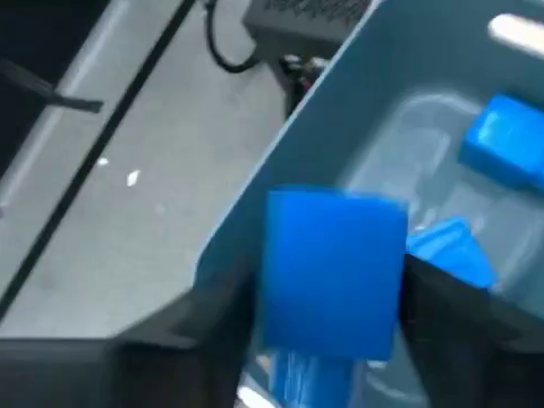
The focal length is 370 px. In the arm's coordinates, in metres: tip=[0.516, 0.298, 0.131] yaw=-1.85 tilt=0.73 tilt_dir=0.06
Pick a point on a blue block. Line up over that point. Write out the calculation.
Blue block: pixel (333, 278)
Where the gripper would land: (325, 271)
Offset right in the picture: about 0.005 m
Offset up in the picture: about -0.005 m
Picture right, in the arm's axes = (cos(yaw), sin(yaw)) = (cos(-1.85), sin(-1.85)) = (-0.276, -0.961)
Picture up, in the arm's axes = (-sin(yaw), cos(yaw)) = (0.961, -0.276)
Move = offset right * picture right + offset up * picture up = 0.005 * (-0.276, -0.961) + (-0.005) * (0.961, -0.276) = (-0.006, -0.003) m
Target = tip + move = (0.516, 0.298) + (-0.006, -0.003) = (0.510, 0.295) m
Distance to move = sqrt((-0.006)^2 + (-0.003)^2) = 0.007 m
Already lined up (within 0.02 m)? 0.007 < 0.02, so yes
